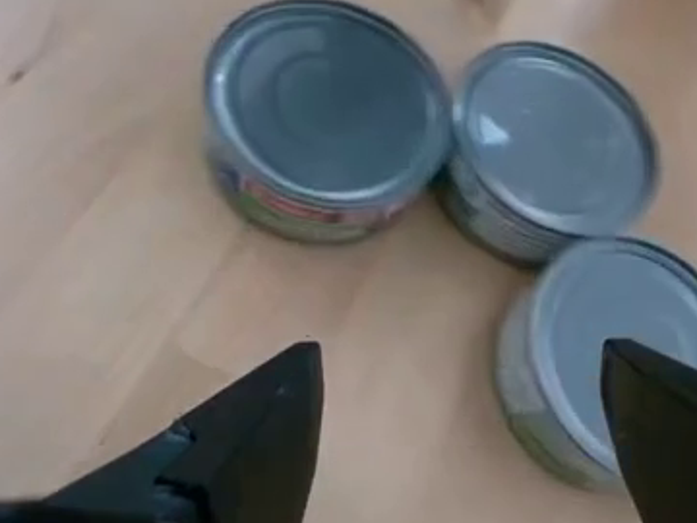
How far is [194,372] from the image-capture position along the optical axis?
200 mm

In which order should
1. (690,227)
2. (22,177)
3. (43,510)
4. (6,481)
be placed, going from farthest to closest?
(690,227)
(22,177)
(6,481)
(43,510)

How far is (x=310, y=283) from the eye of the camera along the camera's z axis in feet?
0.72

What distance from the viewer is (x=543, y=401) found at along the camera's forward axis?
0.19 metres

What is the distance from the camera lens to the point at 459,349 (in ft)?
0.73

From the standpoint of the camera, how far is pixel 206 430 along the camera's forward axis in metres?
0.07

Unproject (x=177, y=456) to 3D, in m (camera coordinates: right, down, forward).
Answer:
(-0.018, 0.021, 0.068)

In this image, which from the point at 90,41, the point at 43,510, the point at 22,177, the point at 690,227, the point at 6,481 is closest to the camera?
the point at 43,510

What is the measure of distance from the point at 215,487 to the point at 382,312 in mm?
160

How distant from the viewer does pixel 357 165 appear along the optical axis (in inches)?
8.19

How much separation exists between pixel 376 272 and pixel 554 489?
97 millimetres

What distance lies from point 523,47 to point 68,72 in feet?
0.56

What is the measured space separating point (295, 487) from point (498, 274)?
6.45 inches

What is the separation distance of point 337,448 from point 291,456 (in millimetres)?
117

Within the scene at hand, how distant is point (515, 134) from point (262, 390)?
0.568ft

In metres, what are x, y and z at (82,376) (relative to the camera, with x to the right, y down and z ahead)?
(-0.079, 0.034, 0.193)

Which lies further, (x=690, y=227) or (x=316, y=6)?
(x=690, y=227)

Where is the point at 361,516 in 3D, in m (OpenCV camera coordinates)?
(0.004, 0.079, 0.193)

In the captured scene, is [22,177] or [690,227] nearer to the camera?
[22,177]

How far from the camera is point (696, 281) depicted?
217 mm

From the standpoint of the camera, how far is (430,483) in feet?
0.66

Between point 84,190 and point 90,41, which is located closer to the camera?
point 84,190

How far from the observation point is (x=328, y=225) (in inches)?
8.30
